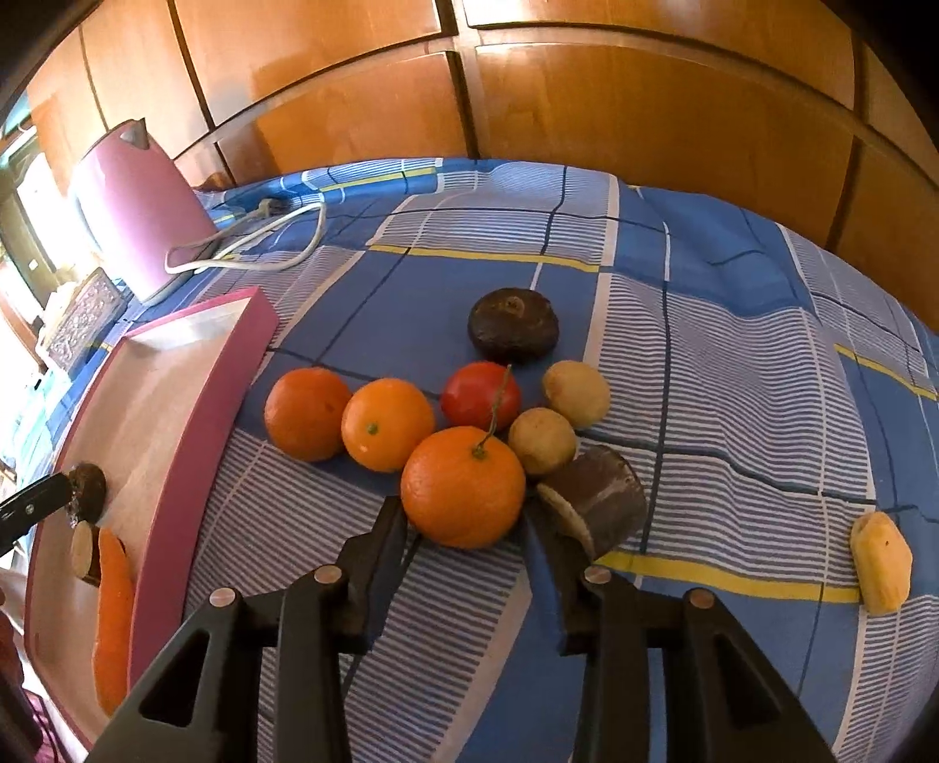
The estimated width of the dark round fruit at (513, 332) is 1.7 inches.
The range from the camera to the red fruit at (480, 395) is 5.3 inches.
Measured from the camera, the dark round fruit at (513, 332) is 6.1 inches away.
